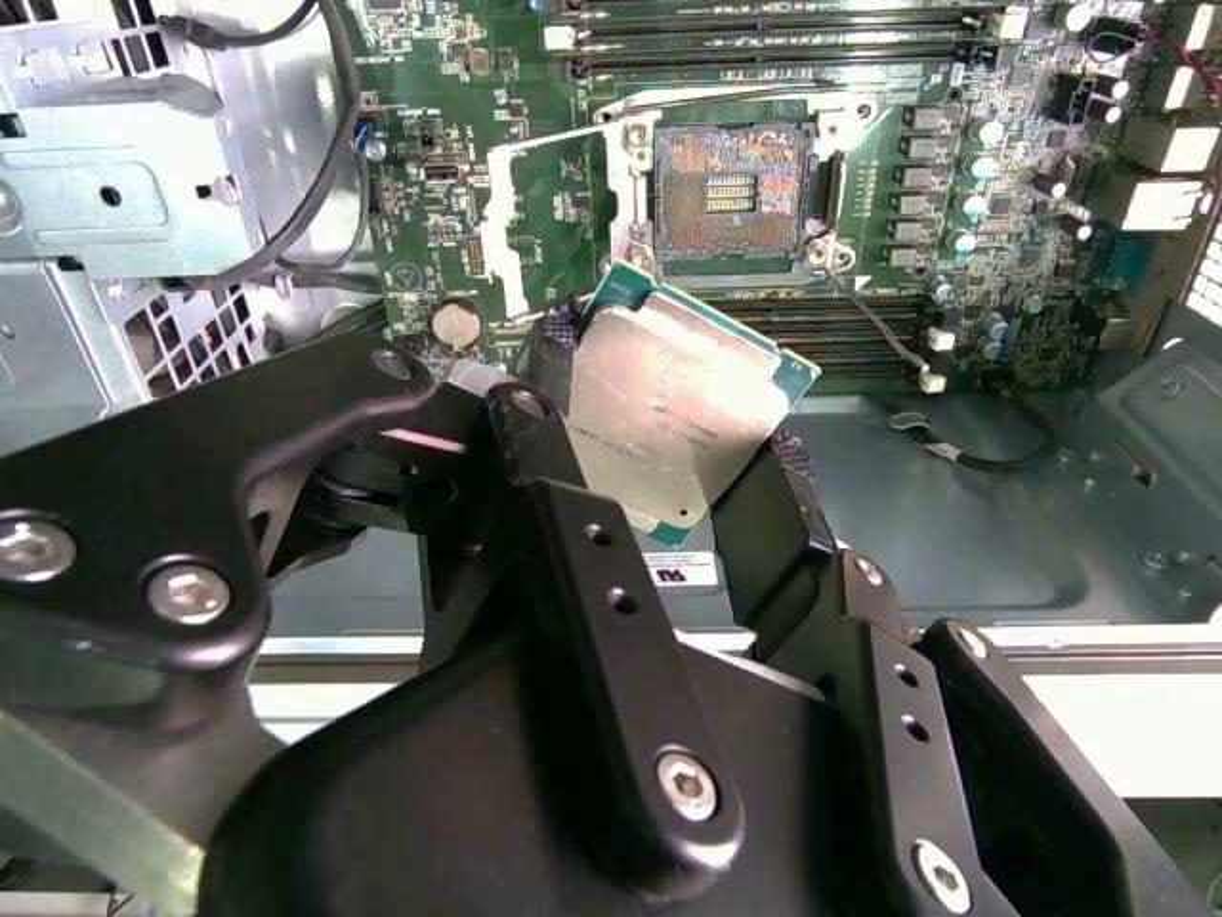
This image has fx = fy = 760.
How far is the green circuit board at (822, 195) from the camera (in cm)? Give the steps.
Physical size ≈ 27.6 cm
Edge pixels: (375, 195), (1089, 195)
Size in the image = 1089 - 375 = 714 px
Depth = focal length · physical size / size in the image = 760 · 27.6 / 714 = 29.4 cm
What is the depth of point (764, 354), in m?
0.150
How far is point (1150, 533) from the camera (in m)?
0.248
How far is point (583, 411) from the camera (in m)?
0.150
